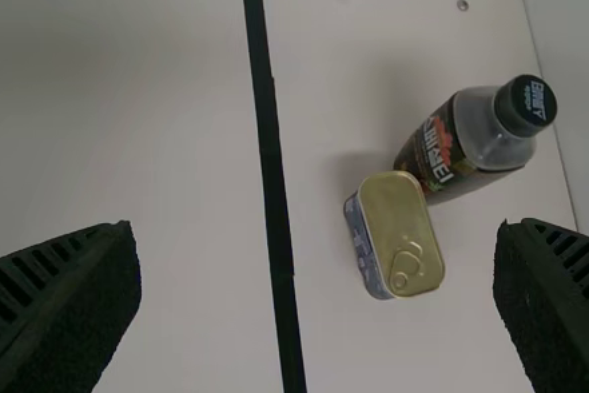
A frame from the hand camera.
A hand reaching in from which edge of the photo is less likely to knock the tin near <401, 231>, right or left?
left

Sliding the bottle near <468, 149> straight sideways out of the frame, which way is the longer trip, right or left?
left

